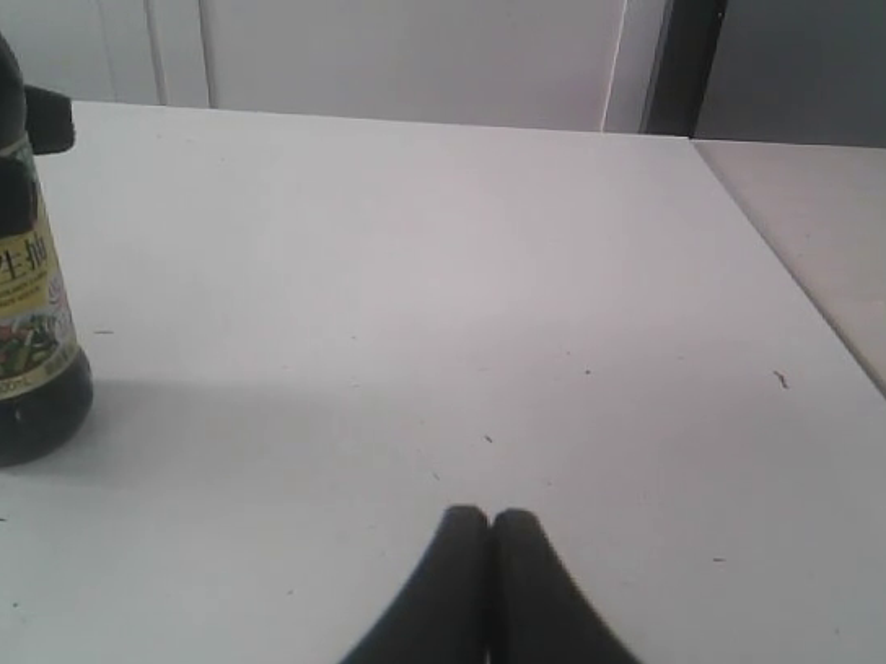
> Looking at the image, how far left or right of the fingertips is the bottle? (in millimeters)
left 177 mm
> How far to go forward till I'm level with the bottle? (in millimeters)
196 mm
